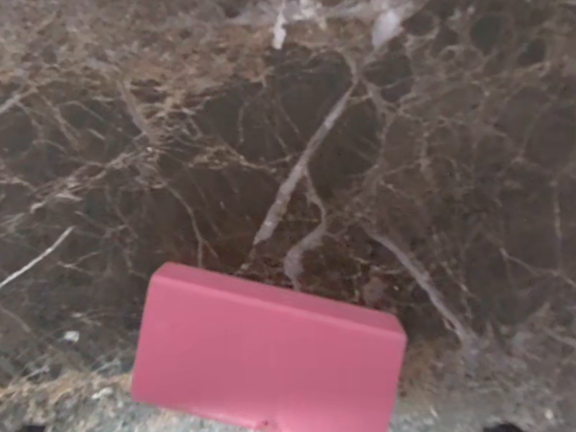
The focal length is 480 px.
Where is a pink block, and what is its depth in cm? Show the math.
Position in the image: (252, 355)
Opposite edges: (141, 328), (396, 390)
Size in pixels = √((396 - 141)² + (390 - 328)²) = 262 px
Actual size ≈ 6.0 cm
Distance = focal length · actual size / size in pixels = 480 · 6.0 / 262 = 11.0 cm
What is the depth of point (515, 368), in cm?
12.3
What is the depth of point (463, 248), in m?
0.122
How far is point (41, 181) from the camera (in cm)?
12.8
